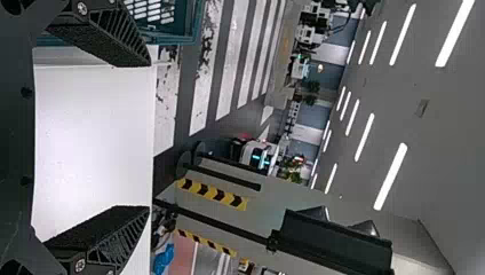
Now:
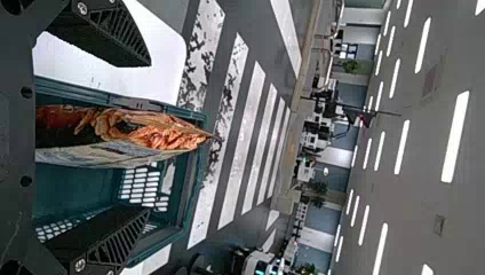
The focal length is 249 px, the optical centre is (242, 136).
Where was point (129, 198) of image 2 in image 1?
[133, 14]
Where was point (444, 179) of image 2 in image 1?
[438, 64]
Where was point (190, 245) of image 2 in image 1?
[191, 132]
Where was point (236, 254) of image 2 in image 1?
[233, 144]
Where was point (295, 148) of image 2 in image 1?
[290, 44]
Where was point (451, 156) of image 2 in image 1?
[451, 39]
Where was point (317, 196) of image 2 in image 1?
[309, 95]
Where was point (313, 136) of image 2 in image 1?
[310, 30]
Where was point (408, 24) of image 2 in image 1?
out of view
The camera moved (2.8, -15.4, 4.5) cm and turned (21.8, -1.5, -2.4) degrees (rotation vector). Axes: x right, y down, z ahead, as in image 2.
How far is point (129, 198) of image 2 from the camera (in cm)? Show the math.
In image 1: (133, 14)
Lens distortion: small
Without the rotation = (133, 14) rotated by (-21.8, 1.5, 2.4) degrees = (154, 114)
Parallax in y = 114 - 198 = -84 px
Pixels from centre = 114 - 136 = -22 px
Depth = (focal length * move down - pixels from centre * move ahead) / parallax = (249 * (-15.4) - (-22) * 4.5) / (-84) = (-3834.6 - (-99)) / (-84) = -3735.6 / (-84) = 44.5 cm
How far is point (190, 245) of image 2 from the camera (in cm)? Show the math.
In image 1: (191, 132)
Lens distortion: small
Without the rotation = (191, 132) rotated by (-21.8, 1.5, 2.4) degrees = (193, 228)
Parallax in y = 228 - 245 = -17 px
Pixels from centre = 228 - 136 = 92 px
Depth = (focal length * move down - pixels from centre * move ahead) / parallax = (249 * (-15.4) - 92 * 4.5) / (-17) = (-3834.6 - 414) / (-17) = -4248.6 / (-17) = 249.9 cm
